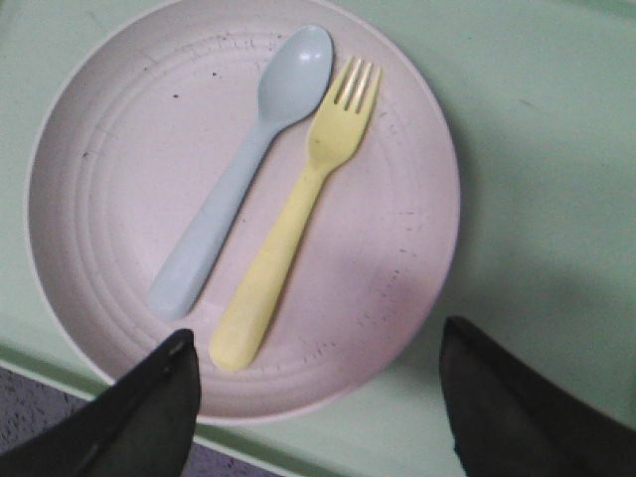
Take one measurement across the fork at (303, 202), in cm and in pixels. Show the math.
True span ≈ 16.0 cm
Opposite edges: (225, 370), (368, 63)
Span in pixels = √((368 − 225)² + (370 − 63)²) = 339 px
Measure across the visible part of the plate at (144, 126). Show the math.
True span ≈ 19.4 cm
Opposite edges: (27, 212), (458, 212)
Span in pixels = 458 − 27 = 431 px
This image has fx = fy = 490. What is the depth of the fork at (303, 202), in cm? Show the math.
Distance = focal length × true span ÷ span in pixels = 490 × 16.0 ÷ 339 = 23.1 cm
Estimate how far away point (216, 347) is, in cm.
22.5
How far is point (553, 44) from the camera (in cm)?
24.8
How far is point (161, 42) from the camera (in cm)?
24.7
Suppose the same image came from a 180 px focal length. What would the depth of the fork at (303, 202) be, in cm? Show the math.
Distance = focal length × true span ÷ span in pixels = 180 × 16.0 ÷ 339 = 8.5 cm
